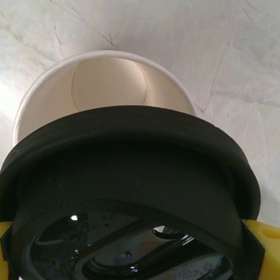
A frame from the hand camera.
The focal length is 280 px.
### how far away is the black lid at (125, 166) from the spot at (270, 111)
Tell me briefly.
Approximately 22.1 cm.

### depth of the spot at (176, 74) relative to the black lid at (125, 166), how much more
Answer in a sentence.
That's about 16.3 cm.

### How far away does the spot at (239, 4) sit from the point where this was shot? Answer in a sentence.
It's about 21.1 cm away.

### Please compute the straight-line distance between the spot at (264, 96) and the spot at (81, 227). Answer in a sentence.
That's roughly 21.8 cm.

